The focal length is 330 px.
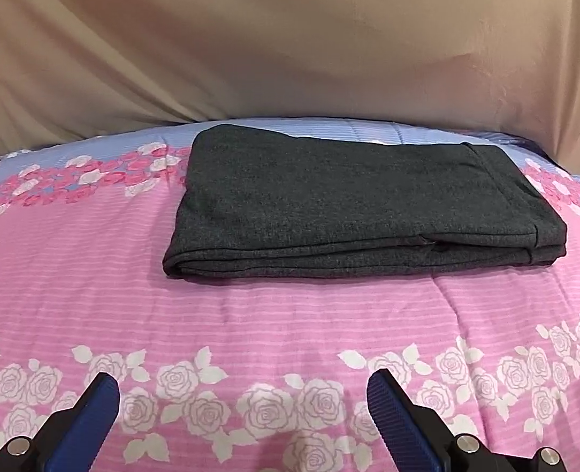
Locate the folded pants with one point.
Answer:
(350,211)

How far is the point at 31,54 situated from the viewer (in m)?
0.307

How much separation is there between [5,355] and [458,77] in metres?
0.560

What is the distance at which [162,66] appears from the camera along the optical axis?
1.193ft

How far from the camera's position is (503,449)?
110 millimetres

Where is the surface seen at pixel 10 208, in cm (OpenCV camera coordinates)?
(-30.6, -4.6, 27.2)

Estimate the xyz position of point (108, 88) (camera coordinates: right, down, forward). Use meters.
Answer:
(-0.237, -0.214, 0.376)

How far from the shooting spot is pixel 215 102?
418 millimetres

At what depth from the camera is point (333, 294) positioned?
188 mm

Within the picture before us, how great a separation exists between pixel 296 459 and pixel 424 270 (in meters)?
0.144

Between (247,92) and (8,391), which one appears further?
(247,92)

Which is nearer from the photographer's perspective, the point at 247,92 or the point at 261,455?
the point at 261,455

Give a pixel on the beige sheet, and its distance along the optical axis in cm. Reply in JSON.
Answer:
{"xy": [243, 23], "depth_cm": 32.7}

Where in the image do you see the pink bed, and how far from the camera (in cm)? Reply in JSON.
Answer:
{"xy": [29, 281], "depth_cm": 18.2}

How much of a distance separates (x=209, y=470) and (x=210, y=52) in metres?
0.411

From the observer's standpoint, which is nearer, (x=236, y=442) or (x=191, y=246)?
(x=236, y=442)

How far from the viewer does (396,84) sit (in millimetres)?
401

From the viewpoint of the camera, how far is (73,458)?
0.054 m

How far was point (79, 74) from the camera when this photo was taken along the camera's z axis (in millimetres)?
350

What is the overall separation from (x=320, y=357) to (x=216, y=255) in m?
0.084
